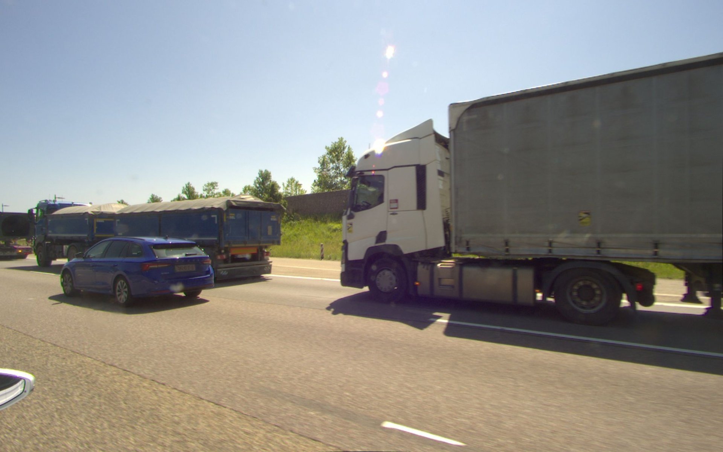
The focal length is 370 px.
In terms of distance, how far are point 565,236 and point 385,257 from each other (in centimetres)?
394

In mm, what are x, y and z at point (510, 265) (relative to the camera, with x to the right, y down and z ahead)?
(2795, 595, 6978)

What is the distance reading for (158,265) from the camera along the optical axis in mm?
7526

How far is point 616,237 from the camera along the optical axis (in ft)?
19.3

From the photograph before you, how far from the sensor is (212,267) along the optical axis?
8.43 metres

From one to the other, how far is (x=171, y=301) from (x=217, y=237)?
3.39 m

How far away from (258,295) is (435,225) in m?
4.82

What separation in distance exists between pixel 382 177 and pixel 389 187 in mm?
310

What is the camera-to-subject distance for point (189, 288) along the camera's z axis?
25.6 ft

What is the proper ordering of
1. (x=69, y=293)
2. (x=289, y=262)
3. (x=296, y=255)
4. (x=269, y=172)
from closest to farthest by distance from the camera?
(x=69, y=293), (x=289, y=262), (x=296, y=255), (x=269, y=172)

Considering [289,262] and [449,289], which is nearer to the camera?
[449,289]

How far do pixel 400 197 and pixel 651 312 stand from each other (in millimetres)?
5376

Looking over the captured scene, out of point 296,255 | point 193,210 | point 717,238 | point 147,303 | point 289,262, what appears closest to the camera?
point 717,238

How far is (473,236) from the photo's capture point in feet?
23.1

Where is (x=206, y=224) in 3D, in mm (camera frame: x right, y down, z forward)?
(-4969, -250, 11834)

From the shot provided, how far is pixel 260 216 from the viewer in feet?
41.5

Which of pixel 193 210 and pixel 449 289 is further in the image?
pixel 193 210

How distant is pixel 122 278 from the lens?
7.95 meters

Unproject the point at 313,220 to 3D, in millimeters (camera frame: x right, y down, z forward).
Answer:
(-4657, -1118, 35513)

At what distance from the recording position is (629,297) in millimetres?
7706

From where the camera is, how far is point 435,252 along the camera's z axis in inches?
323

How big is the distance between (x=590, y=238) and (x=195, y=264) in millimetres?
7672
